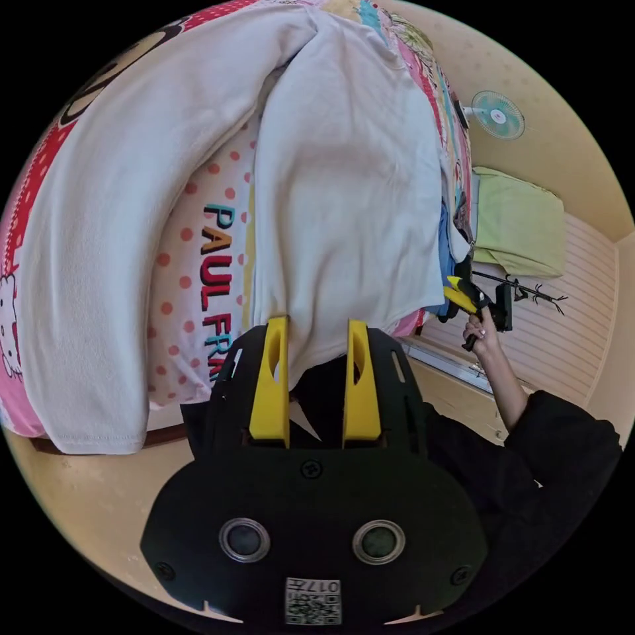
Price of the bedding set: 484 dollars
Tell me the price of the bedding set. 484 dollars
depth of pixel [245, 356]
Round it. 9 cm
Distance from camera: which is greater, the bed near [218, 264] or pixel [321, 249]? Pixel [321, 249]
Work out how far pixel [214, 268] is from the camera's viewpoint. Round it. 10 cm
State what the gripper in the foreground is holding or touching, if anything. The yellow jaws are open and right by the edge of a white garment, with nothing clearly gripped between them.
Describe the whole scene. A white garment that looks like a pair of trousers is spread over a colourful bed cover with cartoon designs and printed lettering. A black gripper with yellow jaws is in the foreground, and a person in dark clothing holds a similar yellow and black device on the right. A fan and a pale green fabric-covered object are in the background.
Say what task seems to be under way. Someone seems to be handling a white garment on a bed with hand-held grippers, perhaps to fold it.
Farther one, pixel [181, 377] or pixel [362, 439]? Pixel [181, 377]
